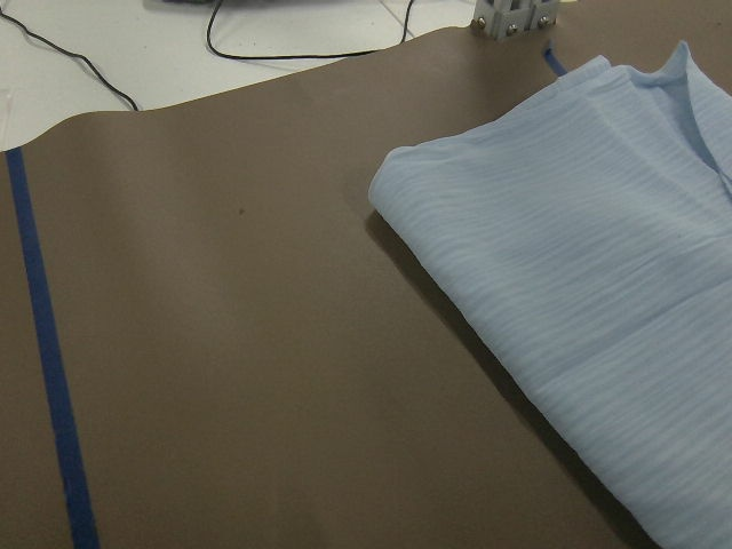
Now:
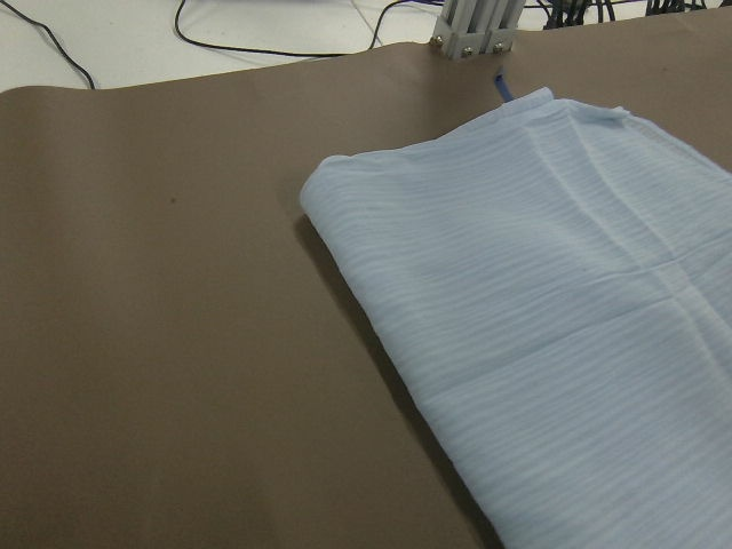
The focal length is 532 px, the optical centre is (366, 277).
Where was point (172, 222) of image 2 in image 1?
[243, 233]
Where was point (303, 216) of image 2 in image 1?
[374, 213]
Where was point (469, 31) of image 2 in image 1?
[513, 8]
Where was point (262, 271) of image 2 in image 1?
[342, 273]
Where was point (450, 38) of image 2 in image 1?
[493, 17]
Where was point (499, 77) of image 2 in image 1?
[548, 51]
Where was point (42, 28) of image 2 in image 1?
[81, 58]
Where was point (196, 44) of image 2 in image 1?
[230, 57]
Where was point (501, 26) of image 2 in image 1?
[544, 0]
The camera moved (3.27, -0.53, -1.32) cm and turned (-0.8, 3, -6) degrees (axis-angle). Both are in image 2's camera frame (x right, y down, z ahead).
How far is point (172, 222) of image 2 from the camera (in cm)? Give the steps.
In image 1: (243, 233)
Lens distortion: small
Corrected for the turn = (243, 233) rotated by (0.8, -3, 6) degrees = (219, 211)
Parallax in x = 219 - 172 = 47 px
Pixels from centre = 219 - 366 = -147 px
Depth = (focal length * move right - pixels from centre * move ahead) / parallax = (532 * 3.27 - (-147) * (-1.32)) / 47 = (1739.64 - 194.04) / 47 = 1545.6 / 47 = 32.9 cm
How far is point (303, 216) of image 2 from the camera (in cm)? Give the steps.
In image 1: (374, 213)
Lens distortion: small
Corrected for the turn = (374, 213) rotated by (0.8, -3, 6) degrees = (353, 205)
Parallax in x = 353 - 303 = 50 px
Pixels from centre = 353 - 366 = -13 px
Depth = (focal length * move right - pixels from centre * move ahead) / parallax = (532 * 3.27 - (-13) * (-1.32)) / 50 = (1739.64 - 17.16) / 50 = 1722.48 / 50 = 34.4 cm
